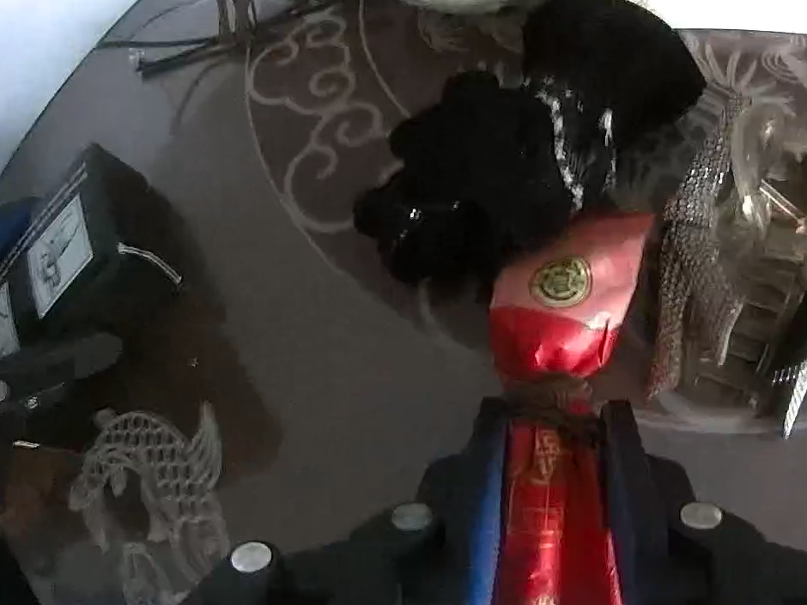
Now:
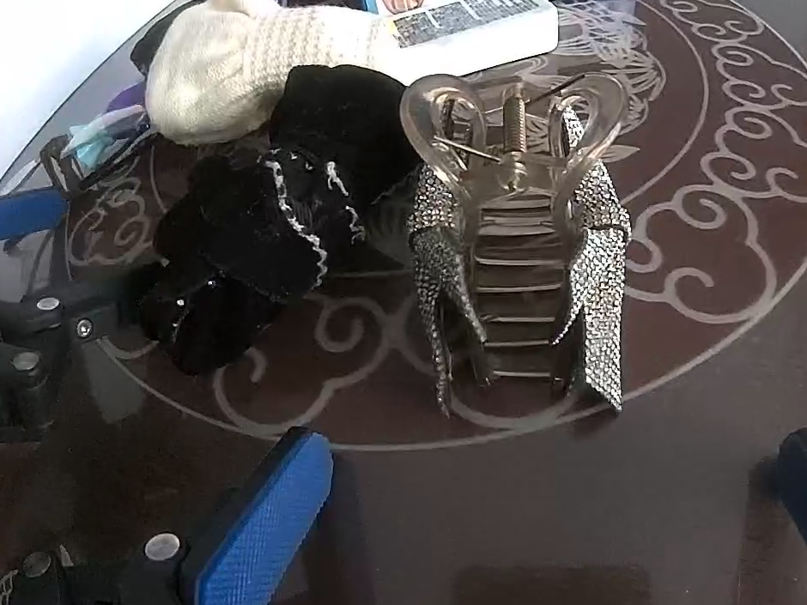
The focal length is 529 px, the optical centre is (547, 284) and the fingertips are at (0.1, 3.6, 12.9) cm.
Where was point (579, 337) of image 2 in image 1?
[781, 372]
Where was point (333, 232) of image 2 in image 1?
[591, 183]
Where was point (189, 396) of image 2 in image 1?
[385, 291]
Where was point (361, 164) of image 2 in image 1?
[629, 122]
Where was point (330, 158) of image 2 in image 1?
[607, 105]
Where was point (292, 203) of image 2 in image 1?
[567, 153]
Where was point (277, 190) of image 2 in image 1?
[554, 134]
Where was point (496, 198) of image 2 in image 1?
[785, 254]
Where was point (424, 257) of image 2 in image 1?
[680, 251]
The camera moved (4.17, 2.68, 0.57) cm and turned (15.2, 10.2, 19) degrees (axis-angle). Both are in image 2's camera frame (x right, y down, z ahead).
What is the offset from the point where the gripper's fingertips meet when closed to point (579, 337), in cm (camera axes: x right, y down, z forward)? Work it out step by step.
In image 1: (781, 372)
Lens distortion: too large to triangulate
Depth by eye ≈ 12.6 cm
Right of the camera = (x - centre x) × depth / focal length = (579 - 547) × 12.6 / 529 = 0.8 cm
Down from the camera = (y - centre y) × depth / focal length = (337 - 284) × 12.6 / 529 = 1.3 cm
Offset = (right, down, depth) - fingertips = (0.8, 1.3, 12.6) - (0.1, 3.6, 12.9) = (0.7, -2.3, -0.3) cm
Between the fingers? no
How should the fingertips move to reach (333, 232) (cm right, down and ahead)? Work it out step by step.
In image 1: (591, 183)
Lens distortion: too large to triangulate
Depth by eye ≈ 13.3 cm
Right of the camera ≈ -5.7 cm
Down from the camera ≈ -1.4 cm
Offset = (right, down, depth) - fingertips = (-5.7, -1.4, 13.3) - (0.1, 3.6, 12.9) = (-5.8, -5.0, 0.4) cm
Between the fingers? no
